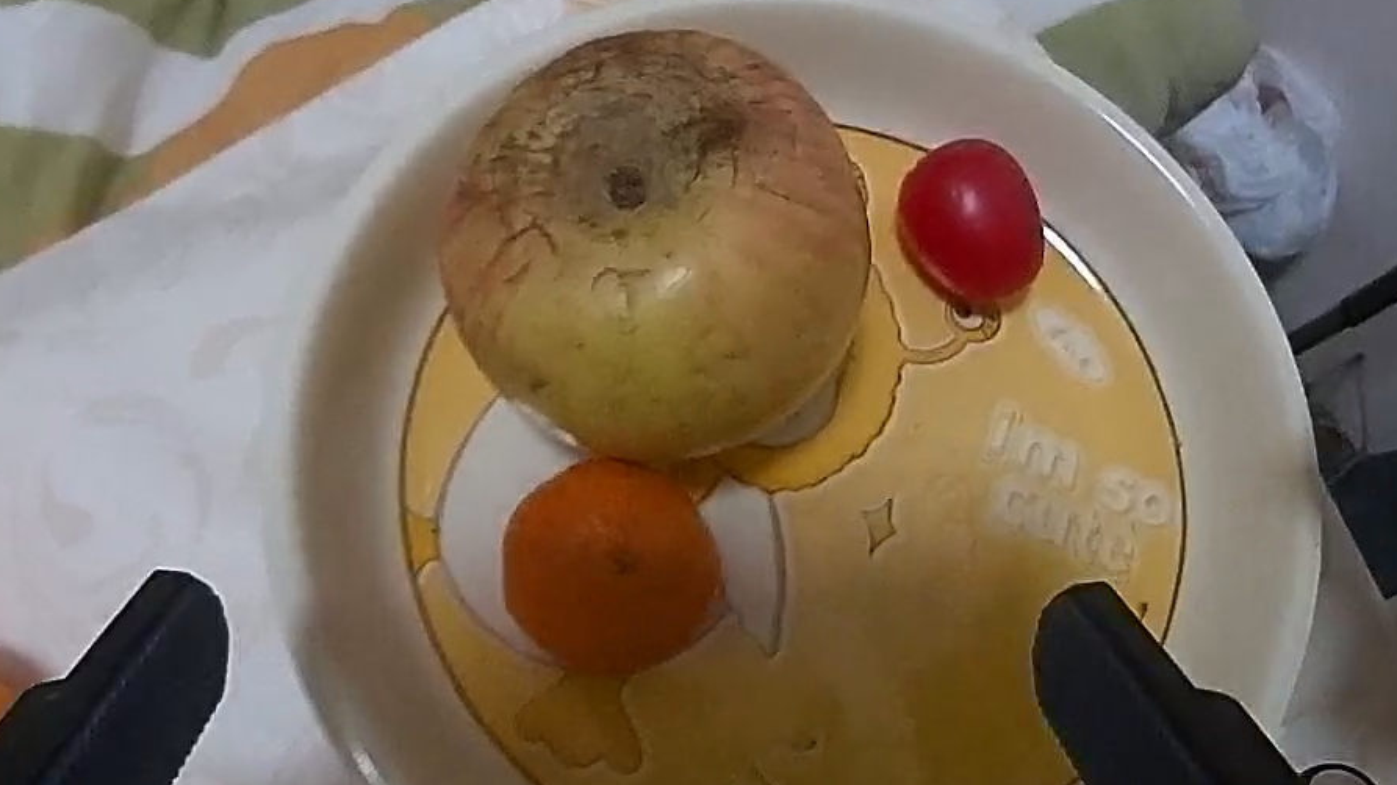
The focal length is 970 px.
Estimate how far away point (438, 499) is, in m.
0.177
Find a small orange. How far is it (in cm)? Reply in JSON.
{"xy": [612, 568], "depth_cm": 14.4}
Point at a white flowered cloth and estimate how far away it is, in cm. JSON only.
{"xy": [47, 479], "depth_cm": 17.8}
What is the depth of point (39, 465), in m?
0.179
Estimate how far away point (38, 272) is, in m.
0.211
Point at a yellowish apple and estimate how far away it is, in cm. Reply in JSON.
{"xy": [654, 243], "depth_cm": 13.6}
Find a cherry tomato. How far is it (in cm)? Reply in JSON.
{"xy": [972, 221], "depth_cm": 18.7}
